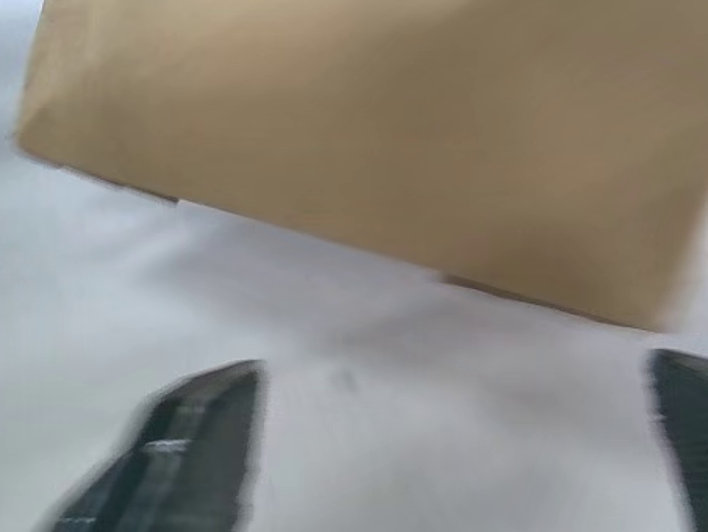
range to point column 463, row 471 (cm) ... 15
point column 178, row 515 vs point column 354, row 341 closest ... point column 178, row 515
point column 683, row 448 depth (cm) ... 9
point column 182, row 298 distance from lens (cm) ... 21
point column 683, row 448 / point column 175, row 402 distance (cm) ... 7
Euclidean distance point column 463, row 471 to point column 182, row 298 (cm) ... 11
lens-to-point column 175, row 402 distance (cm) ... 8
